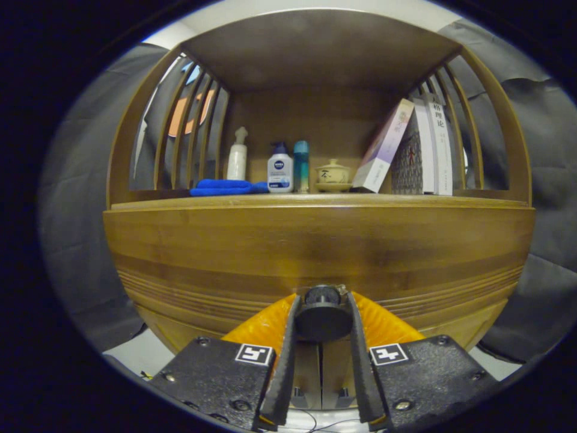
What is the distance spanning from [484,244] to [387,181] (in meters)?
0.367

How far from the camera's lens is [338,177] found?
38.4 centimetres

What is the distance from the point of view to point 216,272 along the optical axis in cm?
14.8

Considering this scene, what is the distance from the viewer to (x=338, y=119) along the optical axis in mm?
437

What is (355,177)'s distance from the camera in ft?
1.357

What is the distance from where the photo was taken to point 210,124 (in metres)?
0.395

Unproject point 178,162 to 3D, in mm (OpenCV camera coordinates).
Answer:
(-216, -115, 312)

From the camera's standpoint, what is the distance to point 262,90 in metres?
0.451

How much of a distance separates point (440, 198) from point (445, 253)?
0.170 feet

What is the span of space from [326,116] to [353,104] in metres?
0.091

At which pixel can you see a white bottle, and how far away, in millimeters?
(237,154), 439 millimeters

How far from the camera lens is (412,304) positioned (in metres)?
0.124

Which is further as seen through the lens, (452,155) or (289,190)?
(289,190)

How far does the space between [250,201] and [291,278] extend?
71 mm

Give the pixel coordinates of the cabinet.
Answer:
(496, 180)

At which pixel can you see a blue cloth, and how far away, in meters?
[226, 187], 0.353 meters

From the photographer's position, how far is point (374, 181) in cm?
29.3

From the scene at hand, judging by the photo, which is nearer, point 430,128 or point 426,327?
point 426,327

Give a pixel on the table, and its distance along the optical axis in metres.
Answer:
[321,201], 0.128 metres

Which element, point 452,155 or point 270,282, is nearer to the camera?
point 270,282

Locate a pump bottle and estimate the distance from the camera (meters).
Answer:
(280, 169), 0.434 meters

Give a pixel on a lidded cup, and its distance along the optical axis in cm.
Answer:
(333,174), 38.4 cm

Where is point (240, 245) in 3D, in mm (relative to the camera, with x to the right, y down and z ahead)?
(-36, 24, 140)
